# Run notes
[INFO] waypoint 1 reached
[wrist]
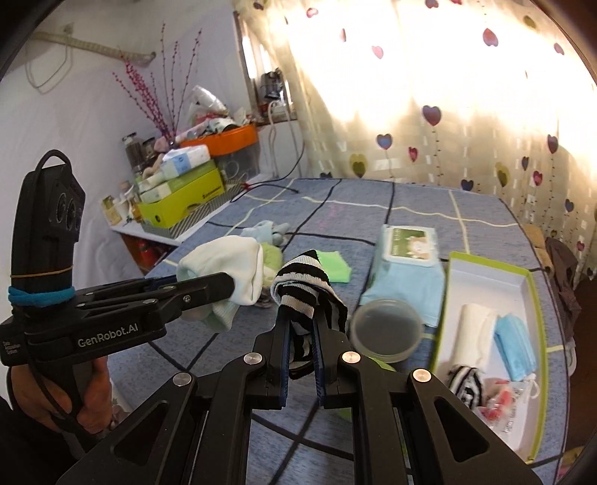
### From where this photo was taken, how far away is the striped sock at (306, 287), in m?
It's roughly 0.110 metres from the lens.

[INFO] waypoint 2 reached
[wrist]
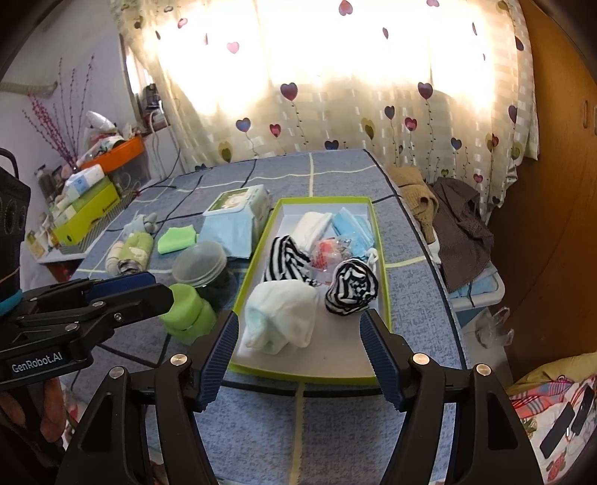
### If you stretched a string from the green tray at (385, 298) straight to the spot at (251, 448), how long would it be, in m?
The distance is about 0.191 metres.

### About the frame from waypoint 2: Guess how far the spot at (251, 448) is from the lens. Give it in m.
About 0.143 metres from the camera.

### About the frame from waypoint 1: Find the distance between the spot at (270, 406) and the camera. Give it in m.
The depth is 0.066 metres.

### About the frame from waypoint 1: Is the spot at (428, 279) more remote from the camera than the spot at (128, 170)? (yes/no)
no

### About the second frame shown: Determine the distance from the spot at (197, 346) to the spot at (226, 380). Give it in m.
That's roughly 0.148 metres.

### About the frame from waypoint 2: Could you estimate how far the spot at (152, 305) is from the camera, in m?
Depth: 0.115 metres.

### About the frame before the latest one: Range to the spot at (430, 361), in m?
Its depth is about 0.203 metres.

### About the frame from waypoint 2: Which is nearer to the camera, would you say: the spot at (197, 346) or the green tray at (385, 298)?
The closer one is the spot at (197, 346).

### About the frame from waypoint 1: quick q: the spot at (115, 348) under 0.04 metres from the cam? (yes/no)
no

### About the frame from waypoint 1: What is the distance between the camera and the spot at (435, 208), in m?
0.451 metres.

